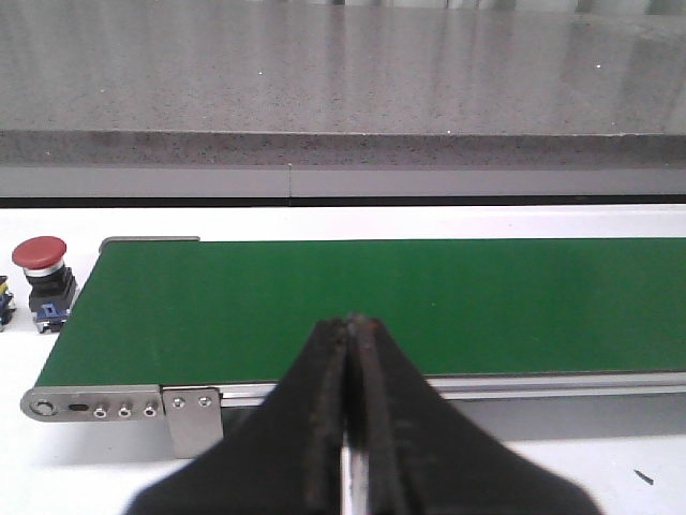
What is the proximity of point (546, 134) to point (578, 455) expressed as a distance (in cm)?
34.2

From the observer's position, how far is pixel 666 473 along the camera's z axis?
36.0cm

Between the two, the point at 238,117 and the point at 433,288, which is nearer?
the point at 433,288

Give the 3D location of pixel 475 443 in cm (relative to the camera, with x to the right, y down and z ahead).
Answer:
(1.7, 2.7, 6.7)

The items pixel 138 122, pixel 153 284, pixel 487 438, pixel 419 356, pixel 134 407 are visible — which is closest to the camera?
pixel 487 438

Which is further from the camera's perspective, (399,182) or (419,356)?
(399,182)

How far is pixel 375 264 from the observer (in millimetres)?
425

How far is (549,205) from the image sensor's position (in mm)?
640

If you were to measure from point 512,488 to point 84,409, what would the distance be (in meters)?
0.318

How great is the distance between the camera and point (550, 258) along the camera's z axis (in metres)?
0.439

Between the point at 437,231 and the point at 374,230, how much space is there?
71mm

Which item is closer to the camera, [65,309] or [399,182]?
[65,309]

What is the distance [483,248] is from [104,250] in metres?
0.313

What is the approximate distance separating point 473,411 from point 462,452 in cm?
35.8

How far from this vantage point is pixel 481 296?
397 millimetres

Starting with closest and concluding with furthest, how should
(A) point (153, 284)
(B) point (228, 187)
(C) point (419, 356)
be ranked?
(C) point (419, 356) → (A) point (153, 284) → (B) point (228, 187)

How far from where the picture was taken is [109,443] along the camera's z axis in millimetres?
361

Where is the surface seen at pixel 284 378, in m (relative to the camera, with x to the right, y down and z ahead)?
(-0.010, 0.024, 0.088)

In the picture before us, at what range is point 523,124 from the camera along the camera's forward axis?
0.597 meters

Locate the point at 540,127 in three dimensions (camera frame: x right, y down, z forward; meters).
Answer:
(0.221, -0.119, 0.594)

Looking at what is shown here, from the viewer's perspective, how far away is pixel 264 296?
0.388 meters

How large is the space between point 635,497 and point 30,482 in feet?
1.281

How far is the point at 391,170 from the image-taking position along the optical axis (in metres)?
0.602
